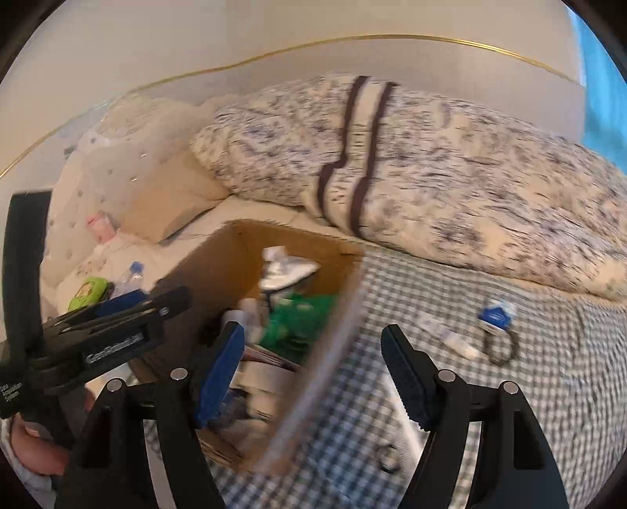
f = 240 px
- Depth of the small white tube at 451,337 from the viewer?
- 0.32 metres
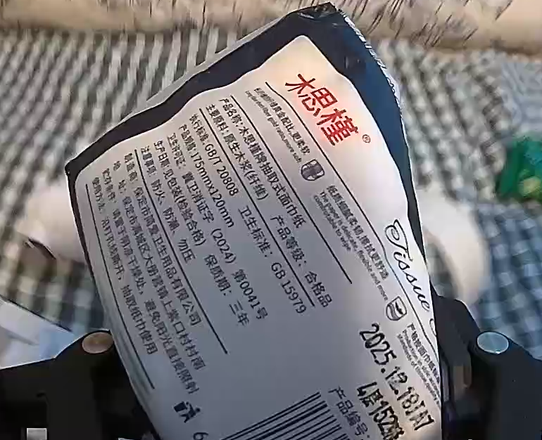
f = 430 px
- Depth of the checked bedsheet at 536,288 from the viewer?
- 0.24 metres
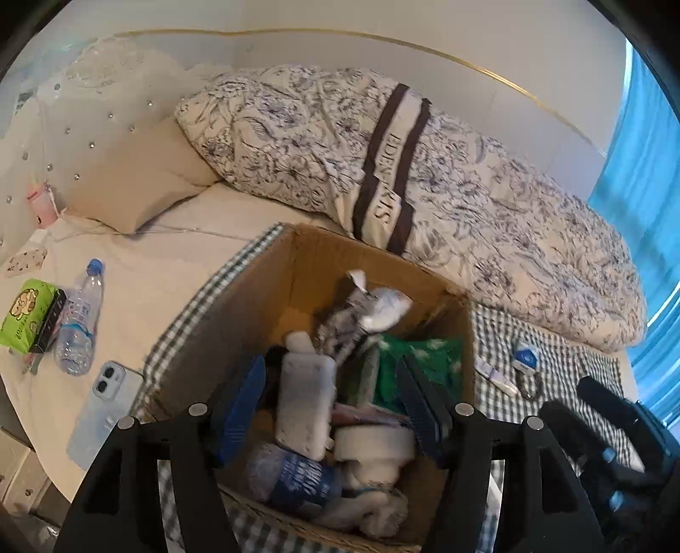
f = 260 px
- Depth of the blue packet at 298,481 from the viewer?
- 0.18 metres
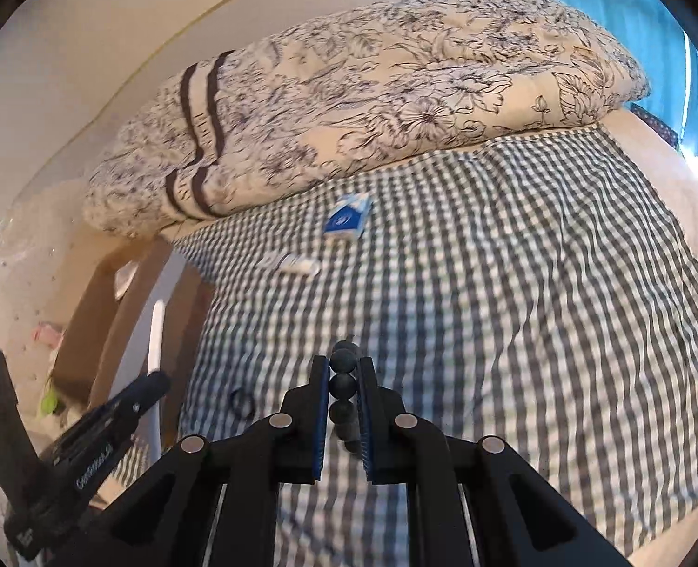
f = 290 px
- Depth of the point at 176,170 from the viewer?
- 0.56 metres
